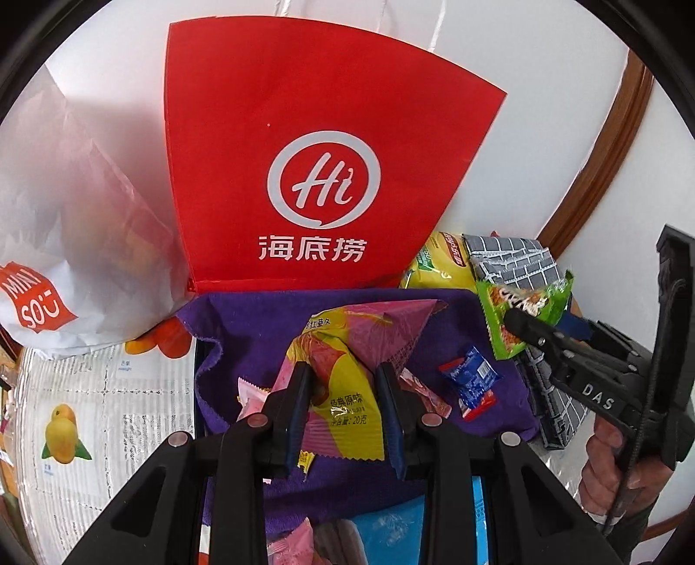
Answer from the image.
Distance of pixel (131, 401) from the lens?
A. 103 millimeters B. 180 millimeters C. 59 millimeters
B
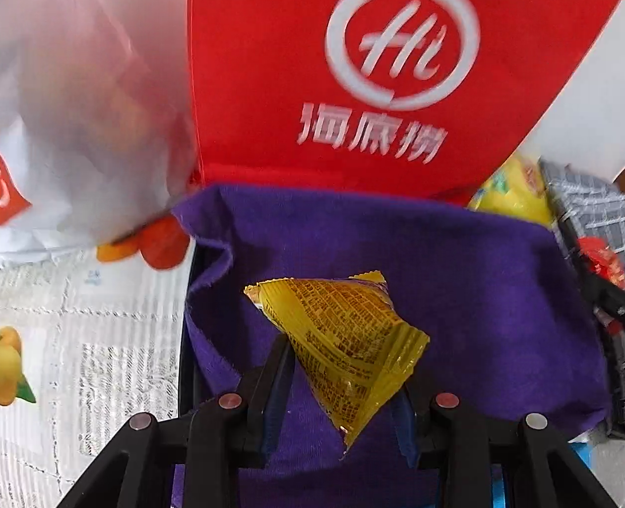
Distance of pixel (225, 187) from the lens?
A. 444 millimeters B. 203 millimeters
B
